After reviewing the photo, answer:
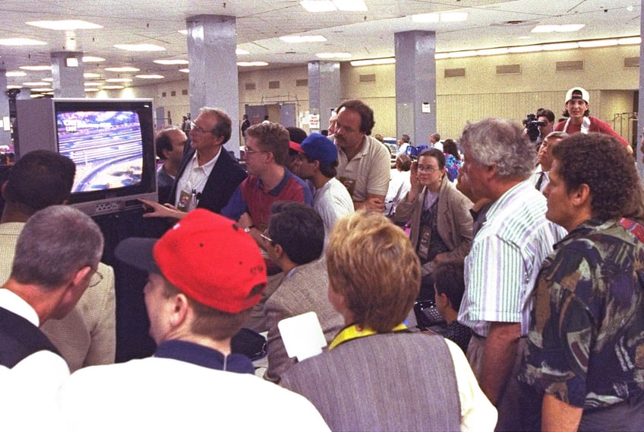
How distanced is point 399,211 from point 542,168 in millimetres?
1040

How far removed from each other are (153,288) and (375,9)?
387 inches

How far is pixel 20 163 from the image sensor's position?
231cm

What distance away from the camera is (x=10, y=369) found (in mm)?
1383

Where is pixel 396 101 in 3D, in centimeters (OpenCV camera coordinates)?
(174, -265, 1538)

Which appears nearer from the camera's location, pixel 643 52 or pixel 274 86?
pixel 643 52

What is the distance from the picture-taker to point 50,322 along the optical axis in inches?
80.7

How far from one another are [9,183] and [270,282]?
126 cm

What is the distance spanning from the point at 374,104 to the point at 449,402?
2103 centimetres

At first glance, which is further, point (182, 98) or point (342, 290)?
point (182, 98)

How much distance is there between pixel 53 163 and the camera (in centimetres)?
237

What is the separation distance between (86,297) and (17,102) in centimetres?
137

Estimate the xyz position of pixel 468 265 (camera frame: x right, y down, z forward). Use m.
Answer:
(0.50, 0.17, 2.26)

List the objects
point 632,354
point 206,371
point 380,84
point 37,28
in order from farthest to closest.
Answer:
point 380,84 → point 37,28 → point 632,354 → point 206,371

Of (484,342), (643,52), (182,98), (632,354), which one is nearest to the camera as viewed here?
(632,354)

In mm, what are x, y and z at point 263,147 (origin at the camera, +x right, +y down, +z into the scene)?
(-318, -367, 3574)

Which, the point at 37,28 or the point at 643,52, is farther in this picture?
the point at 37,28

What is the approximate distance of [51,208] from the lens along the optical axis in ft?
5.87

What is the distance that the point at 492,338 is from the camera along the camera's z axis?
2.17 meters

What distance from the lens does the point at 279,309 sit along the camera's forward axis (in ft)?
7.19

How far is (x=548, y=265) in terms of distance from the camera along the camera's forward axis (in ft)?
6.12

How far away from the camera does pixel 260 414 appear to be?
3.64 ft

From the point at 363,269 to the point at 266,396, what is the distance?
1.64 ft
